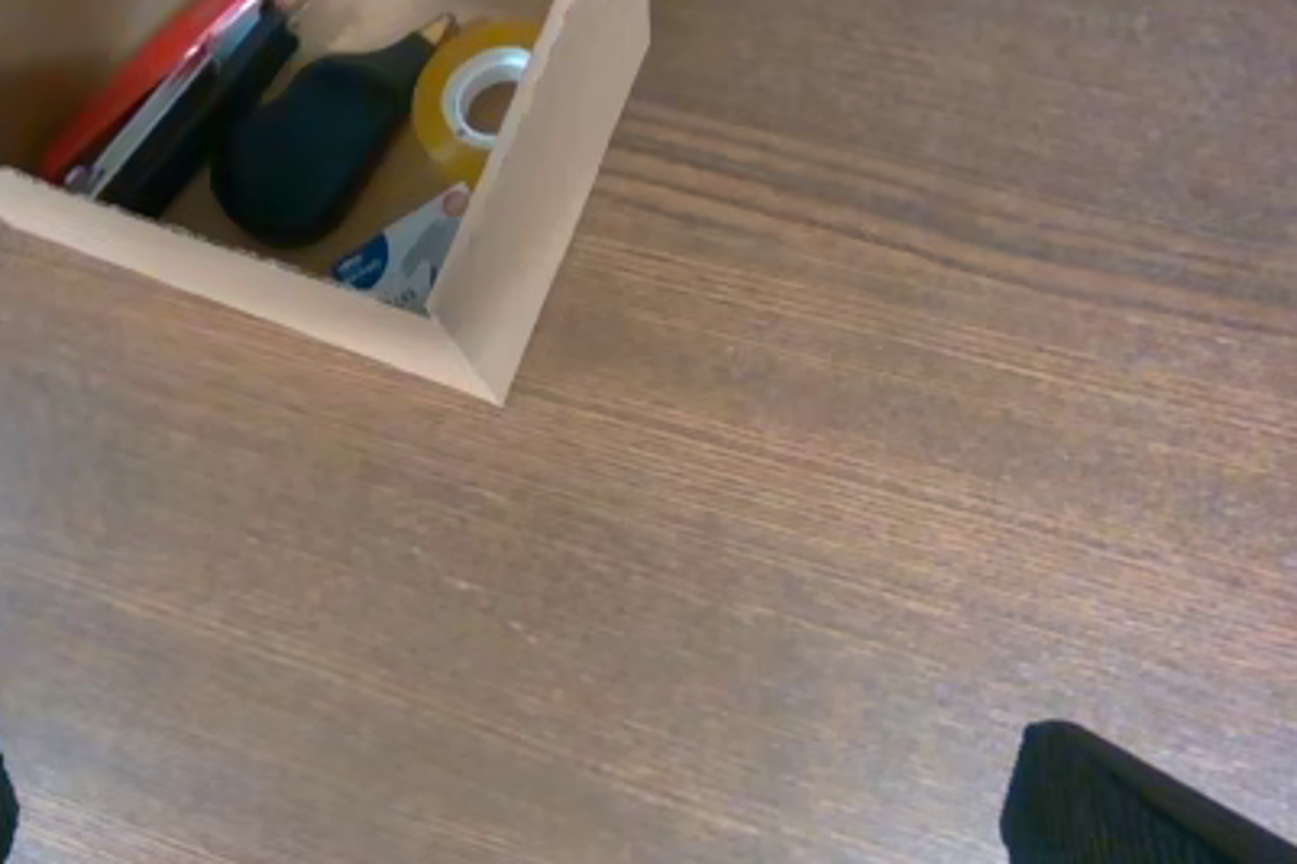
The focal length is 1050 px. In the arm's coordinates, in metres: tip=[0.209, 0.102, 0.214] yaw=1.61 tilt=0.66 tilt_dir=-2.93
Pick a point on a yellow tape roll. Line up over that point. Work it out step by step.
Yellow tape roll: at (490, 50)
Going straight down, the gripper lands at: (617, 665)
Error right in the picture ~ -0.037 m
Error up in the picture ~ 0.194 m
Picture right, in the arm's axes = (cos(yaw), sin(yaw)) = (cos(1.61), sin(1.61)) = (-0.039, 0.999)
Picture up, in the arm's axes = (-sin(yaw), cos(yaw)) = (-0.999, -0.039)
Move = error right * picture right + error up * picture up = -0.037 * (-0.039, 0.999) + 0.194 * (-0.999, -0.039) = (-0.192, -0.045) m
Goal = tip + move = (0.209, 0.102) + (-0.192, -0.045) = (0.017, 0.057) m
Length of the move = sqrt((-0.192)**2 + (-0.045)**2) = 0.197 m
Already lined up (within 0.02 m)? 0.197 >= 0.02, so no
